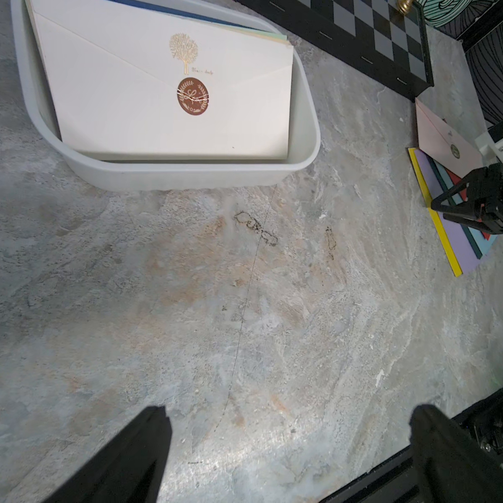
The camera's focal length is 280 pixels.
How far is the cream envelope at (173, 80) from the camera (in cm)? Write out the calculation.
True size ≈ 21.1 cm
Opposite edges: (47, 80), (291, 80)
Size in pixels = 291 - 47 = 244 px
Depth = focal length × true size / size in pixels = 280 × 21.1 / 244 = 24.2 cm
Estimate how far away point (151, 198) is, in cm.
27.2
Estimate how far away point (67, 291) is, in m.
0.23
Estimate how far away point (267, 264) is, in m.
0.32
